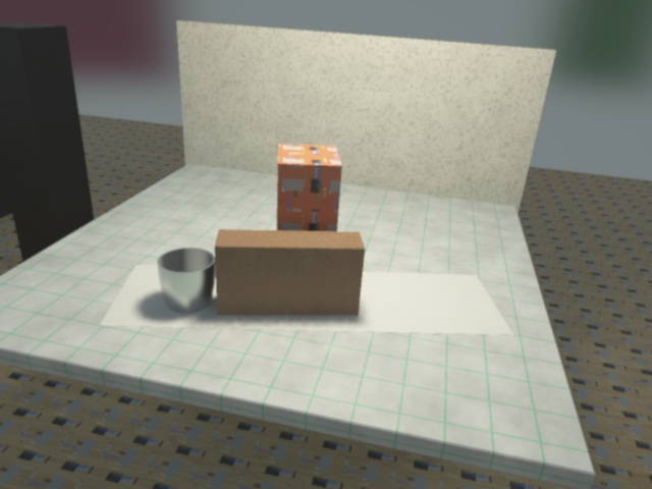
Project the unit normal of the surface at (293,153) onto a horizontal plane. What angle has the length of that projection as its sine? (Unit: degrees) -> 0
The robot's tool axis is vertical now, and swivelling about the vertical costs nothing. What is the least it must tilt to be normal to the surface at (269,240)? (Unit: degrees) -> 0
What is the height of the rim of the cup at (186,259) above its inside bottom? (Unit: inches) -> 2.8
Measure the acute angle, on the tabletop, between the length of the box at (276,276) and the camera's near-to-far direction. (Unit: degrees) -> 83
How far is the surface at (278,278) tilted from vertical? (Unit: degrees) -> 0
